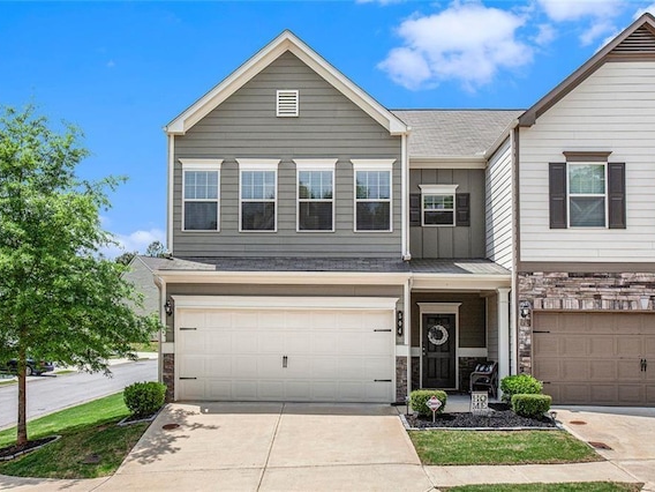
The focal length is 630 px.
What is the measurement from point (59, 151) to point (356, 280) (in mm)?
6825

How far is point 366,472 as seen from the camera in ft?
31.9

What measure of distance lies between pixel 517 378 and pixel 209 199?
8139 millimetres

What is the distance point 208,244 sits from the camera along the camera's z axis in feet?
49.8

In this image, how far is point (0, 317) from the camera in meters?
11.1

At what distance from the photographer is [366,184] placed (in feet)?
50.0

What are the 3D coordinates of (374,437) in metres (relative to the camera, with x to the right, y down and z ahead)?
(0.85, 3.50, 11.57)

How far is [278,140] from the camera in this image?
50.1ft

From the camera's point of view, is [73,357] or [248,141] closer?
[73,357]

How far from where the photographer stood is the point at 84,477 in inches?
394

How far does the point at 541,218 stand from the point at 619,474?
623 cm

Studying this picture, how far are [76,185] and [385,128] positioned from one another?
7147mm

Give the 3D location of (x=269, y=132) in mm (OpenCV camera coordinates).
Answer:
(-1417, -2762, 15295)

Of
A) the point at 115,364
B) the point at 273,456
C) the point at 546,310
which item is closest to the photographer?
the point at 273,456

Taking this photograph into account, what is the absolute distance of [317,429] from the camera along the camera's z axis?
12.1 m

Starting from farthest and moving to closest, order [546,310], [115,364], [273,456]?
[115,364] → [546,310] → [273,456]

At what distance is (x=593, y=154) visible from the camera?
47.0ft

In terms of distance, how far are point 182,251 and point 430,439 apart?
7401mm

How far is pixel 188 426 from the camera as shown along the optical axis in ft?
40.3

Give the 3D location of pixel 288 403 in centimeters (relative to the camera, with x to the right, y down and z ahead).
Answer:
(-87, 355, 1420)

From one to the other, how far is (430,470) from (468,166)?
927cm

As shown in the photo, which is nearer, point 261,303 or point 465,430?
point 465,430
